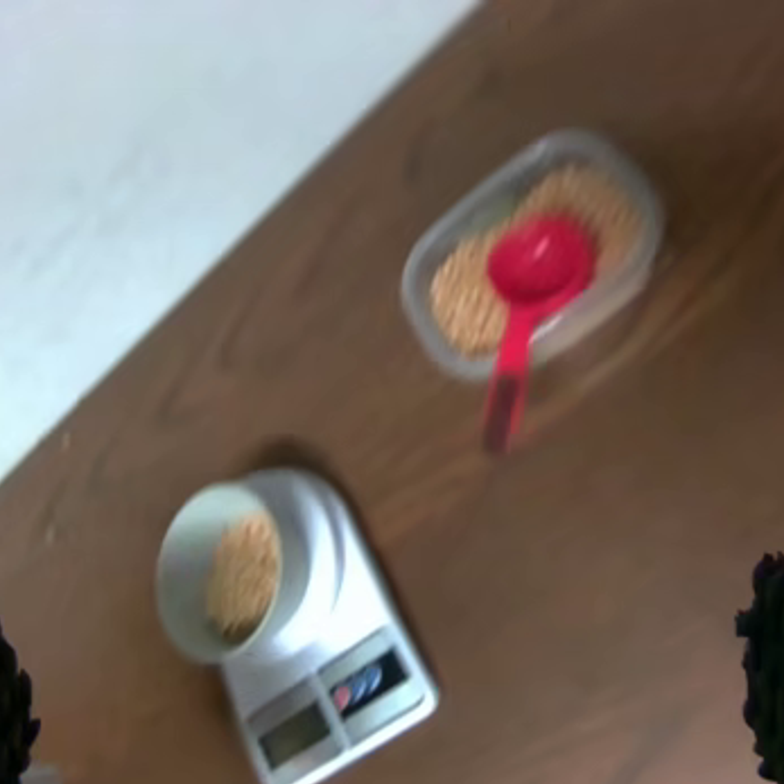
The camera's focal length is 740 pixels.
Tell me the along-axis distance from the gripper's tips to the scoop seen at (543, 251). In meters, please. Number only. 0.385
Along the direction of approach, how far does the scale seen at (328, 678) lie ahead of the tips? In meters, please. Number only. 0.315
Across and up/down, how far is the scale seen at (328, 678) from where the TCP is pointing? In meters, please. 0.024 left; 0.319 down
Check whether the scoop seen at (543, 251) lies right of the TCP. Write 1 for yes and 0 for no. 1
